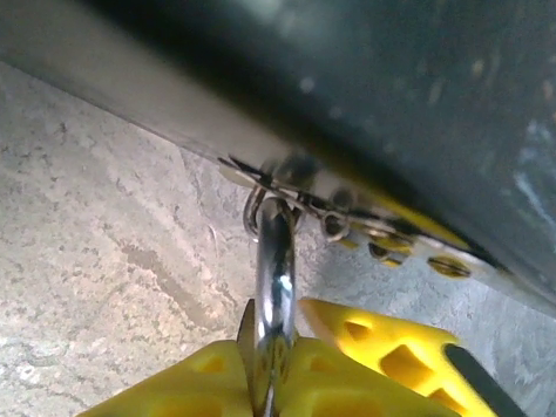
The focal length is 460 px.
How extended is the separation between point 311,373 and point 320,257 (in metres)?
0.093

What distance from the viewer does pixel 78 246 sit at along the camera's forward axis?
10.4 cm

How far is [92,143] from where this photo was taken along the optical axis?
0.099 metres

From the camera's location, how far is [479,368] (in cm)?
12.2

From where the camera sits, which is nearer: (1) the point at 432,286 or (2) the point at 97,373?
(2) the point at 97,373

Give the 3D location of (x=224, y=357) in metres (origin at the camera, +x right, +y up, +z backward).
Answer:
(-0.010, -0.027, -0.083)

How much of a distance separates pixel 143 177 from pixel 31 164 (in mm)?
26

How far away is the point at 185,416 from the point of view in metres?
0.071

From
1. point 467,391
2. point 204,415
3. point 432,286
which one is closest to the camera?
point 204,415

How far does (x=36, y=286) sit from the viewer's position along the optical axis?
0.100 m

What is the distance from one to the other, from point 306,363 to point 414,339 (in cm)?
5.1

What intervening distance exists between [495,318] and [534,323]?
0.360 ft

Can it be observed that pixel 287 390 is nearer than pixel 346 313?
Yes

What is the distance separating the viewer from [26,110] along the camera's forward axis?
8.8 cm

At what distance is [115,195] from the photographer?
0.351 feet

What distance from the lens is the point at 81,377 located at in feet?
0.377

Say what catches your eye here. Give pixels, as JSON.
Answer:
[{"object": "silver shackle", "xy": [273, 268]}]

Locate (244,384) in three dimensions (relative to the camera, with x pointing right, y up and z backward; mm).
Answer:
(-5, -28, -73)
